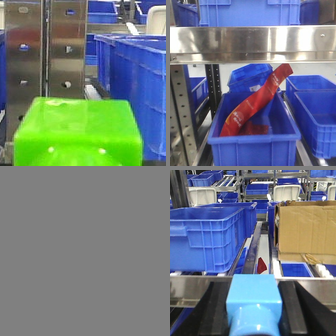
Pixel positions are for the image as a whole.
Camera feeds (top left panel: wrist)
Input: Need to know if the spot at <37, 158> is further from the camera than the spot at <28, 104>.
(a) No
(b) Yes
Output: a
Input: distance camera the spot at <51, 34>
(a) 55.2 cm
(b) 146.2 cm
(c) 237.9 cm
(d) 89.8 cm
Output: a
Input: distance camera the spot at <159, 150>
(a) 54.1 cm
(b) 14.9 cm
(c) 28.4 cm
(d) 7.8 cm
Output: a
